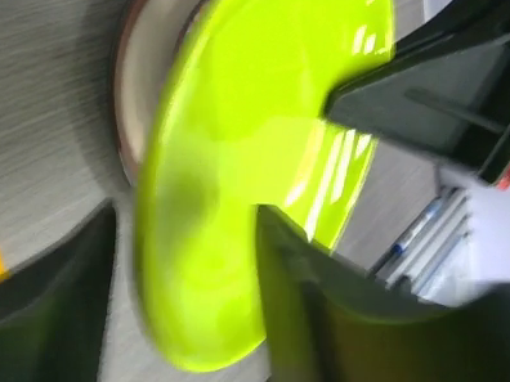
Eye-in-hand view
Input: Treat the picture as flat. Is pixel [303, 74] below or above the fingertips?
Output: above
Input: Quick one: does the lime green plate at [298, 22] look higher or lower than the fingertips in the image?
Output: higher
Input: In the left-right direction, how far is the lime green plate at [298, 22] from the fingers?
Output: right by 4 centimetres
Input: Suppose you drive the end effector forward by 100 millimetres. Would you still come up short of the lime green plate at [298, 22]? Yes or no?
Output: no
